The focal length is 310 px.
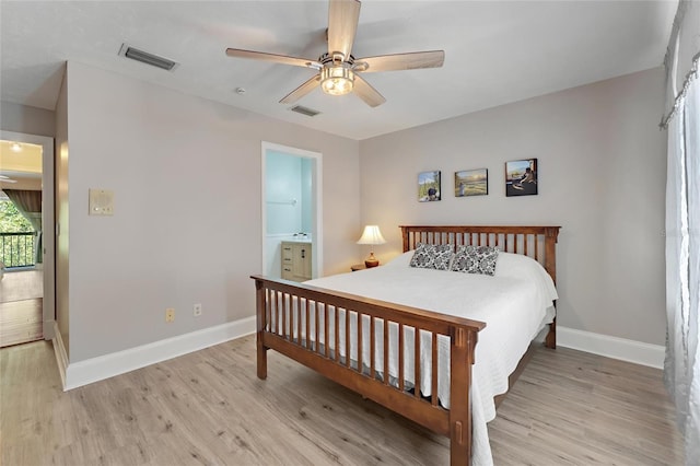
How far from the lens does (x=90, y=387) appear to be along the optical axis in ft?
7.73

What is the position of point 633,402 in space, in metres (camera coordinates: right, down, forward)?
(1.91, 1.14, 2.10)

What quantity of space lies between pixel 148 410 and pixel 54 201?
2.71 meters

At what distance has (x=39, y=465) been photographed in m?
1.59

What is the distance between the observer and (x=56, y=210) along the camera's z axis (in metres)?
3.23

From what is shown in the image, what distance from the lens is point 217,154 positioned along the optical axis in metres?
3.23

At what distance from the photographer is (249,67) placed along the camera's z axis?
99.2 inches

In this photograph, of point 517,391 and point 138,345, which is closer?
point 517,391

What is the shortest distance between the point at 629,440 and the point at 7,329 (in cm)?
576

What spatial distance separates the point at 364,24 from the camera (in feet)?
6.40

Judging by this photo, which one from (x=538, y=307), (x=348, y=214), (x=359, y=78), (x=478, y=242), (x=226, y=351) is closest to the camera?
(x=359, y=78)

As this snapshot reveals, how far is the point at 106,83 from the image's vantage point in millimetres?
2535

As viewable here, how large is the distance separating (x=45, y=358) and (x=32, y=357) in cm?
13

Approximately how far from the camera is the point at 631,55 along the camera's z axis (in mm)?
2383

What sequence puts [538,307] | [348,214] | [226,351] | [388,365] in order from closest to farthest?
[388,365], [538,307], [226,351], [348,214]

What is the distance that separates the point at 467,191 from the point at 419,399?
272cm

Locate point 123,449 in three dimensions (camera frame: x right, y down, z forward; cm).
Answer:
(-125, 119, 171)

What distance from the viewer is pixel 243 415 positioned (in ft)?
6.58

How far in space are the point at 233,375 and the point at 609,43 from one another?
148 inches

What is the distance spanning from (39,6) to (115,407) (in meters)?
2.50

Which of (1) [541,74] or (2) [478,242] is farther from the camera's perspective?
(2) [478,242]

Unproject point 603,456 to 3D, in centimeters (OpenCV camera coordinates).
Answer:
(132, 116, 162)

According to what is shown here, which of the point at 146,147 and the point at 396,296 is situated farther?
the point at 146,147
